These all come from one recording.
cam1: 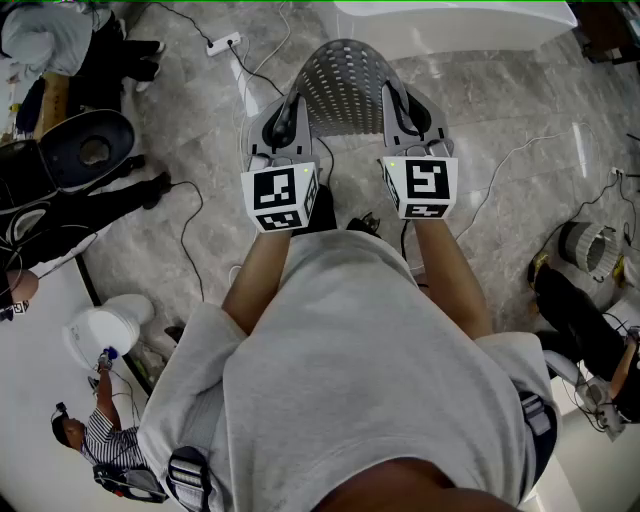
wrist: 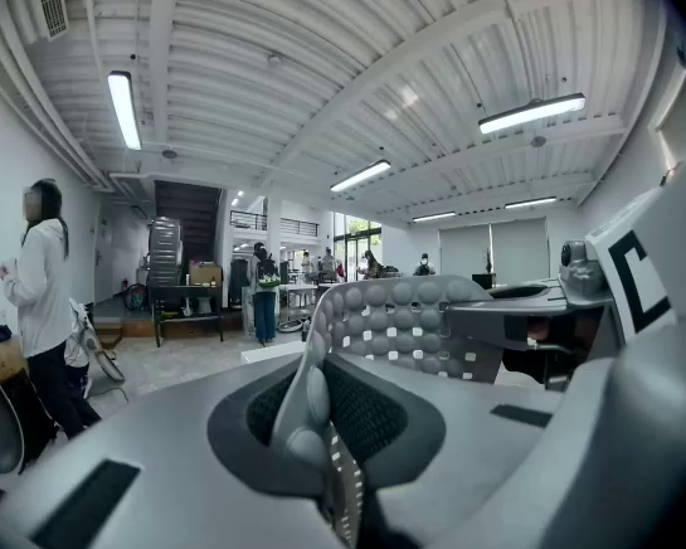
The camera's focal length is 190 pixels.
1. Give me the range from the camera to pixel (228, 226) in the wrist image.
10.1 feet
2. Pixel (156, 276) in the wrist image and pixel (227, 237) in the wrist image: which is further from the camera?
Pixel (227, 237) in the wrist image
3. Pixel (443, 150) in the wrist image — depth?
7.8 feet
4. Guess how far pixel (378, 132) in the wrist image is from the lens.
6.8 feet
